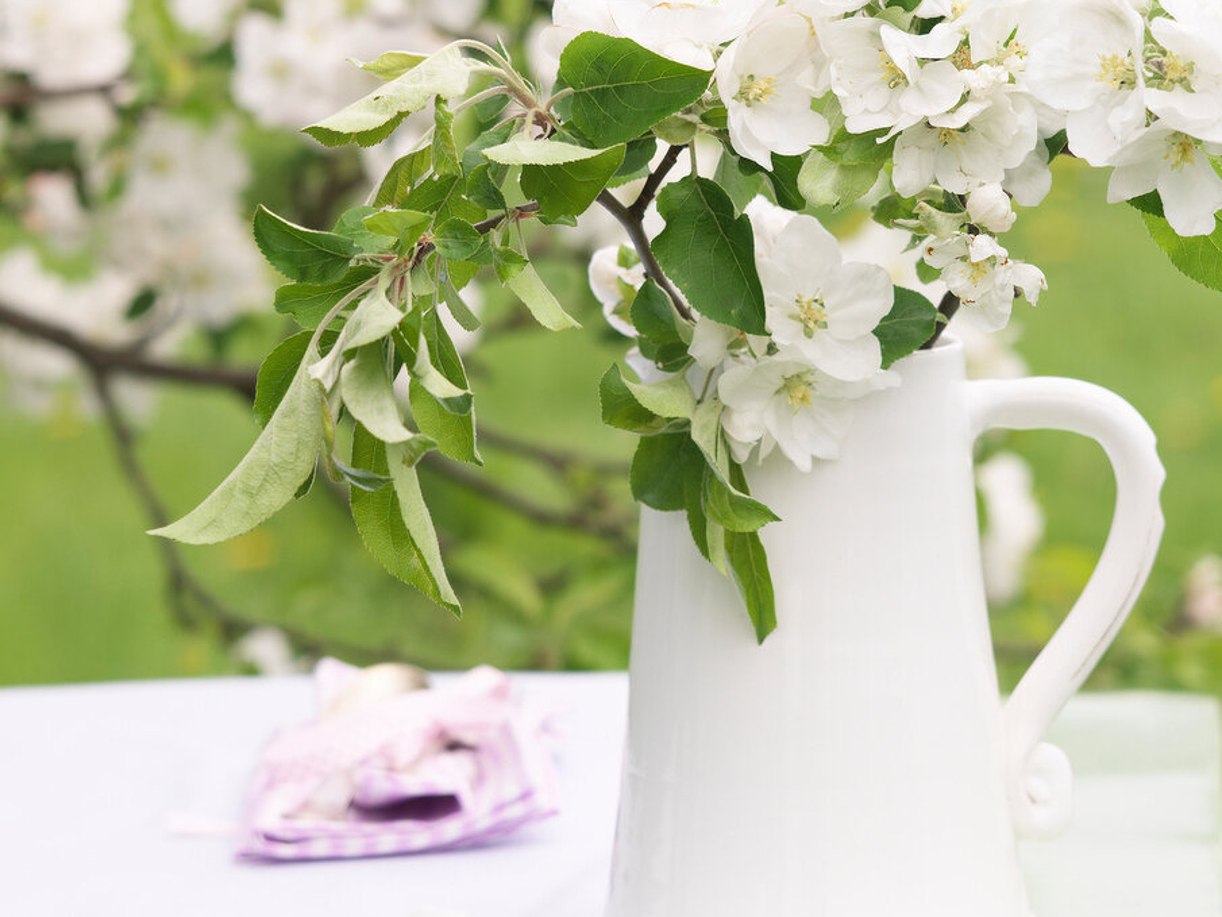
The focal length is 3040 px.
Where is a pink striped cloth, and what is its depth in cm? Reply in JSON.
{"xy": [401, 769], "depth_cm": 122.6}
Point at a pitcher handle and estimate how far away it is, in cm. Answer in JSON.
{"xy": [1095, 598], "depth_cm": 104.2}
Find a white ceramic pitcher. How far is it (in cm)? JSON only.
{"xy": [859, 705], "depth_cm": 99.9}
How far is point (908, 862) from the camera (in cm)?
100.2
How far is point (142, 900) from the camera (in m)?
1.146
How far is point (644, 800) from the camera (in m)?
1.023
